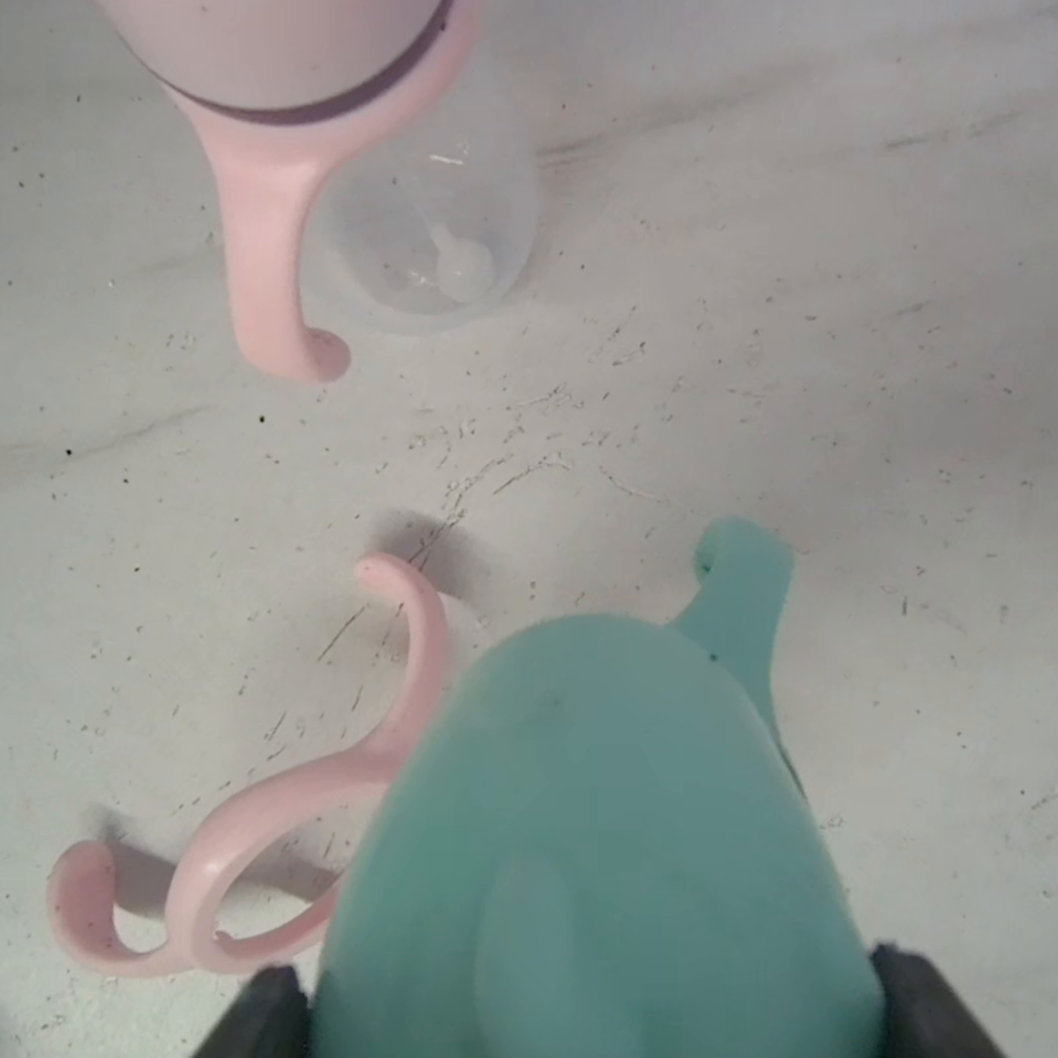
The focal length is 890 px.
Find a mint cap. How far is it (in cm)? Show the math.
Pixel: (593, 802)
Edges: (335, 919), (852, 919)
Size in the image = 852 − 335 = 517 px
Real size ≈ 5.2 cm
Distance from the camera = focal length × real size ÷ size in the image = 890 × 5.2 ÷ 517 = 9.0 cm
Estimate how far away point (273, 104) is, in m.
0.160
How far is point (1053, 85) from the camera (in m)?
0.297
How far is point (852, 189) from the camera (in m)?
0.295
